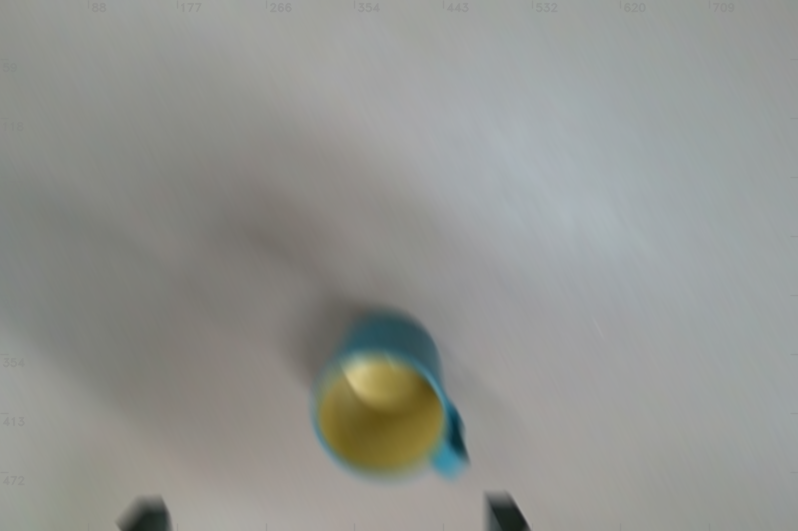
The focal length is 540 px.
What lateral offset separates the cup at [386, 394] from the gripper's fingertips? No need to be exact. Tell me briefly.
Roughly 30 millimeters to the right for the cup at [386, 394].

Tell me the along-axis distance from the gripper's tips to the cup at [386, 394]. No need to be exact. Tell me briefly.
About 236 millimeters along the axis.

